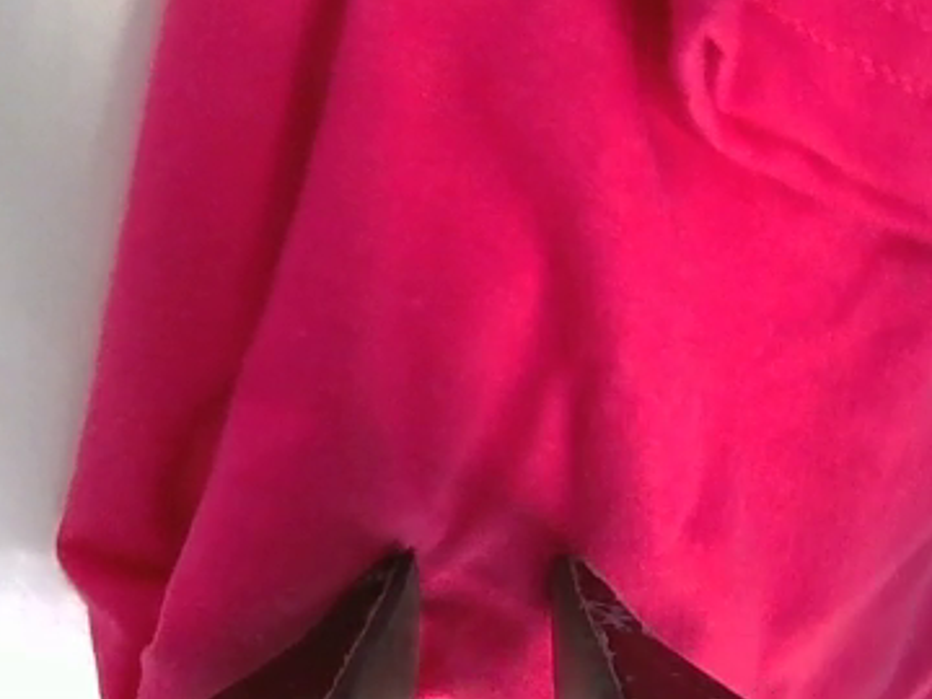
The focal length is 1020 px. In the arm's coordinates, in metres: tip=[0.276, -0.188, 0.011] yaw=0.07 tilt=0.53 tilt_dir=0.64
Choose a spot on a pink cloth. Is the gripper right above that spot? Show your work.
Pink cloth: at (759, 218)
Going straight down, the gripper lands at: (476, 578)
Gap right in the image: about 0.044 m
Gap up in the image: about 0.047 m
Image right, in the arm's axes = (cos(yaw), sin(yaw)) = (cos(0.07), sin(0.07)) = (0.998, 0.070)
Image up, in the arm's axes = (-sin(yaw), cos(yaw)) = (-0.070, 0.998)
Move = gap right * image right + gap up * image up = 0.044 * (0.998, 0.070) + 0.047 * (-0.070, 0.998) = (0.041, 0.050) m
Target = tip + move = (0.276, -0.188) + (0.041, 0.050) = (0.317, -0.138) m
Length of the move = sqrt(0.041^2 + 0.050^2) = 0.065 m
Lined up (within 0.02 m)? 0.065 >= 0.02, so no
